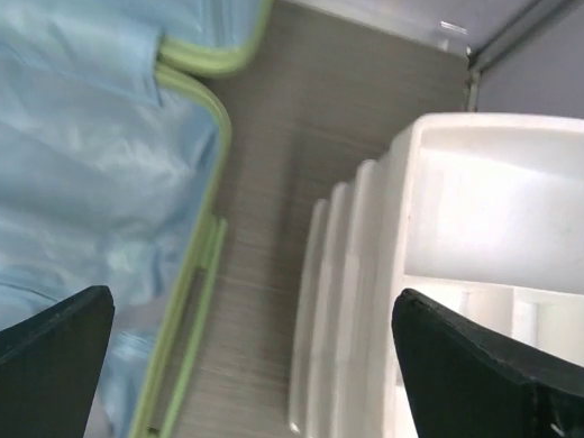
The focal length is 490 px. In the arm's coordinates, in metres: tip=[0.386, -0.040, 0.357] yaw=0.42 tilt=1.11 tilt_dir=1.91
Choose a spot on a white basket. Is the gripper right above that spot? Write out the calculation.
White basket: at (543, 226)
Where the gripper would land: (202, 329)
Error right in the image ≈ 0.212 m
Error up in the image ≈ 0.062 m
Image right, in the arm's axes = (cos(yaw), sin(yaw)) = (cos(0.42), sin(0.42)) = (0.913, 0.408)
Image up, in the arm's axes = (-sin(yaw), cos(yaw)) = (-0.408, 0.913)
Move = error right × image right + error up × image up = 0.212 × (0.913, 0.408) + 0.062 × (-0.408, 0.913) = (0.168, 0.143) m
New position = tip + move = (0.386, -0.040) + (0.168, 0.143) = (0.554, 0.103) m
Distance to move = √(0.168² + 0.143²) = 0.221 m
Lined up (within 0.02 m)? 0.221 ≥ 0.02, so no
